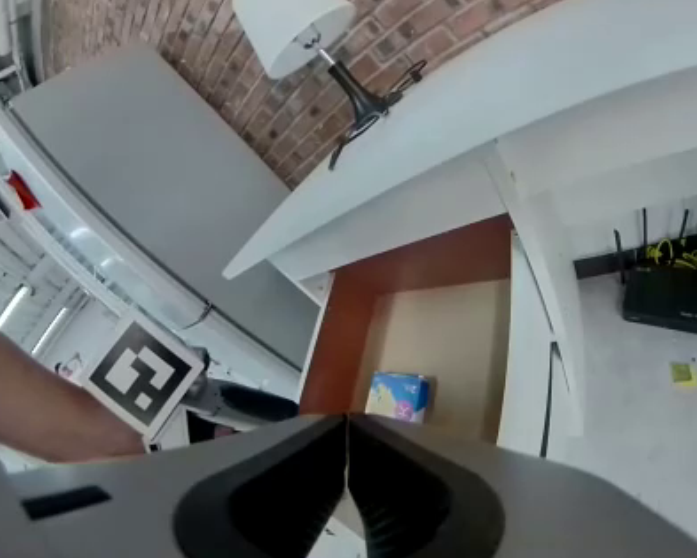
Question: Guess how far pixel <344, 319> is from the lens. (in millimeters)
Answer: 438 mm from the camera.

Question: Need depth of pixel <481, 372> from the camera. (in millimeters)
Answer: It's roughly 284 mm from the lens.

Question: Work out how far pixel <566, 376> is from the camera's viewpoint. (in millimeters)
Answer: That's 303 mm.

Question: I'd like to know which is nearer the camera: pixel <431, 257> or pixel <375, 78>.
Answer: Pixel <431, 257> is closer.

Question: Would pixel <525, 408> be more than 300 mm from the camera in this shot? Return a boolean.
Answer: False

